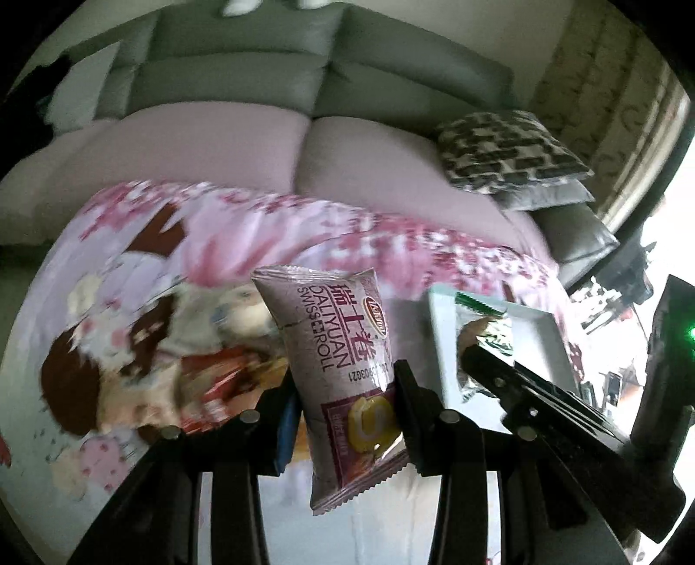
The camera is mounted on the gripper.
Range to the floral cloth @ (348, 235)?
39.7 cm
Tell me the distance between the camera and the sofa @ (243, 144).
51.8 cm
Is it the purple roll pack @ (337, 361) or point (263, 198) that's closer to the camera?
The purple roll pack @ (337, 361)
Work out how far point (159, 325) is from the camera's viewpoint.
24.0 cm
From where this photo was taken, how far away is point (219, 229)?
33.2 cm
